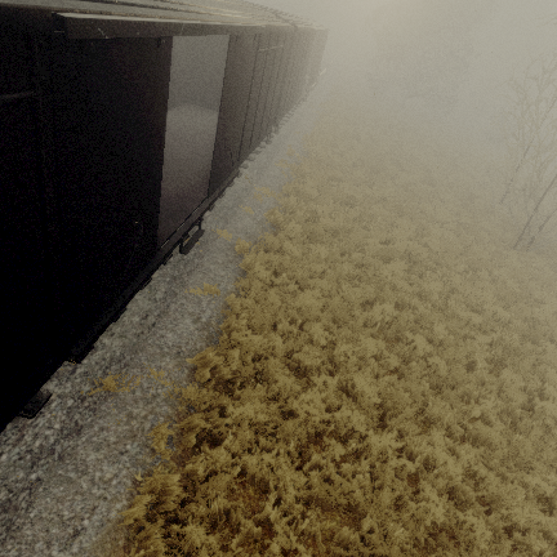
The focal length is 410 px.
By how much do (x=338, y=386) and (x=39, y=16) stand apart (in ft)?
22.5

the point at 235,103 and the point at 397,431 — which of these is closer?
the point at 397,431

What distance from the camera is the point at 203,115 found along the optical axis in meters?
15.2

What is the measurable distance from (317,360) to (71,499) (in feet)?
14.7

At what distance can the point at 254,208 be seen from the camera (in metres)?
13.1

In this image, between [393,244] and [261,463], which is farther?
[393,244]

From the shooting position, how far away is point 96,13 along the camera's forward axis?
3.74 m

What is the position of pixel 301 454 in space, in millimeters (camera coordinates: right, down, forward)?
(401, 2884, 6822)

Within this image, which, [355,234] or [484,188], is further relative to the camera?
[484,188]

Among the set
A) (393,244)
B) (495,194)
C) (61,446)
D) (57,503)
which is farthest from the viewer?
(495,194)

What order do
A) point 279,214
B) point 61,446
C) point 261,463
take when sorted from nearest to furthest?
point 61,446, point 261,463, point 279,214

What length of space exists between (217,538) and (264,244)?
7.70 metres

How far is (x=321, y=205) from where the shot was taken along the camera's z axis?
49.1ft

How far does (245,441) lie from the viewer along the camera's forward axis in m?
6.37

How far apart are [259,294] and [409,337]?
355cm

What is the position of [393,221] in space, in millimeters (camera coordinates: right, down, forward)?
(4567, -2261, 15738)

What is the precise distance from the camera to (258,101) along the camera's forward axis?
469 inches

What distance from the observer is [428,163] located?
2504 centimetres

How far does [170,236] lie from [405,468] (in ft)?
18.9

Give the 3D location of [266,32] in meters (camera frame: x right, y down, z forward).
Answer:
(-0.27, -6.28, 10.52)

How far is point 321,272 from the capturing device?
11.5 meters

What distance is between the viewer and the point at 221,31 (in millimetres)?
6646

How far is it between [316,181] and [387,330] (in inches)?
341
